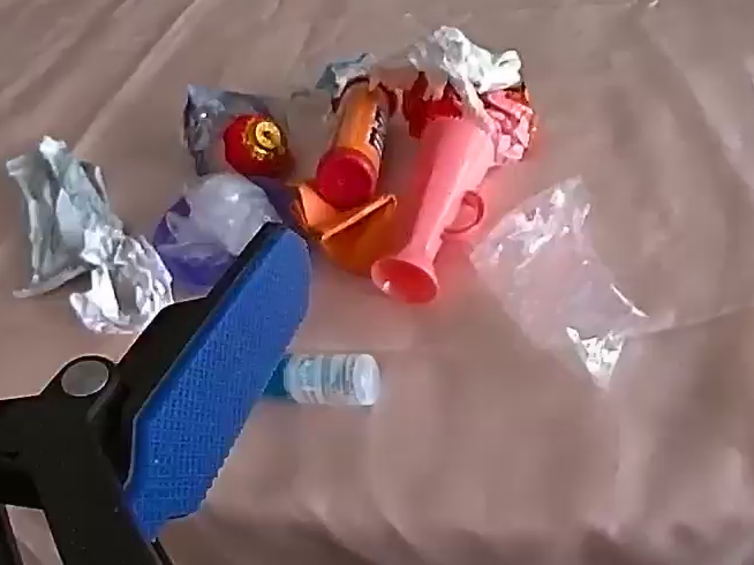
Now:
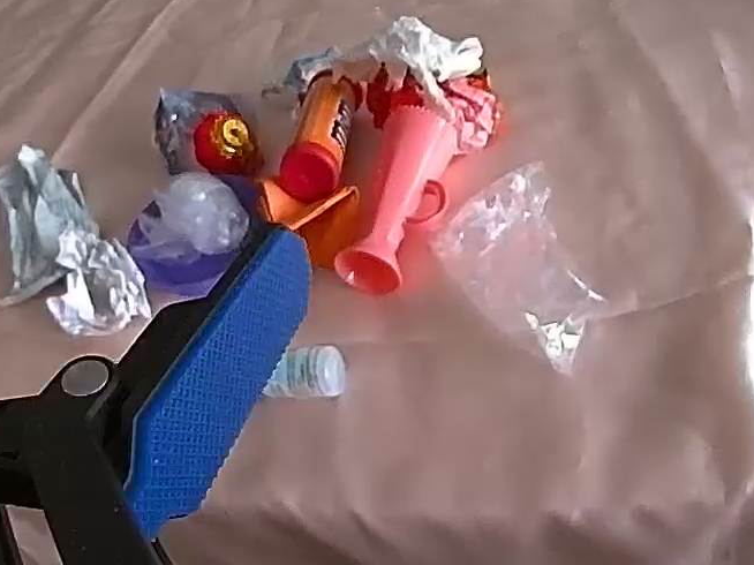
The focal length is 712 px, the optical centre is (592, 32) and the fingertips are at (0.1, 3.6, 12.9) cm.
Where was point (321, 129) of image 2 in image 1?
[358, 135]
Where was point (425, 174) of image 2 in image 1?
[463, 185]
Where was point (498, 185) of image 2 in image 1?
[538, 198]
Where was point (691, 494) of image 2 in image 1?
[728, 510]
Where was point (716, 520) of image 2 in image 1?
[750, 536]
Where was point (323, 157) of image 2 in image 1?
[361, 163]
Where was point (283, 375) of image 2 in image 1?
[315, 380]
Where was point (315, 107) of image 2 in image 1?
[351, 113]
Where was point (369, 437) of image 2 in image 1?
[398, 446]
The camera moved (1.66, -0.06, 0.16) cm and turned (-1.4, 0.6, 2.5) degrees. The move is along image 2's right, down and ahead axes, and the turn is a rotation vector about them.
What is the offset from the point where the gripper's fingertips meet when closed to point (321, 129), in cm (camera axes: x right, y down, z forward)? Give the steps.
In image 1: (358, 135)
Lens distortion: too large to triangulate
Depth ≈ 31.2 cm
Right of the camera ≈ -12.6 cm
Down from the camera ≈ 4.5 cm
Offset = (right, down, depth) - fingertips = (-12.6, 4.5, 31.2) - (0.1, 3.6, 12.9) = (-12.7, 0.9, 18.3) cm
Is that point where the fingertips would close? no
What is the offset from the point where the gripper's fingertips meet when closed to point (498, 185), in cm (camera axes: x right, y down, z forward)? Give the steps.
In image 1: (538, 198)
Lens distortion: small
Without the rotation = (538, 198) rotated by (1.4, -0.6, -2.5) degrees = (538, 182)
Shift in x = 538 - 498 = 40 px
Pixels from centre = 538 - 592 = -54 px
Depth = (focal length * move right - pixels from centre * move ahead) / shift = (712 * 1.66 - (-54) * 0.16) / 40 = (1181.92 - (-8.64)) / 40 = 1190.56 / 40 = 29.8 cm
Right of the camera = (x - centre x) * depth / focal length = (498 - 592) * 29.8 / 712 = -3.9 cm
Down from the camera = (y - centre y) * depth / focal length = (185 - 32) * 29.8 / 712 = 6.4 cm
Offset = (right, down, depth) - fingertips = (-3.9, 6.4, 29.8) - (0.1, 3.6, 12.9) = (-4.0, 2.8, 16.9) cm
Is that point where the fingertips would close? no
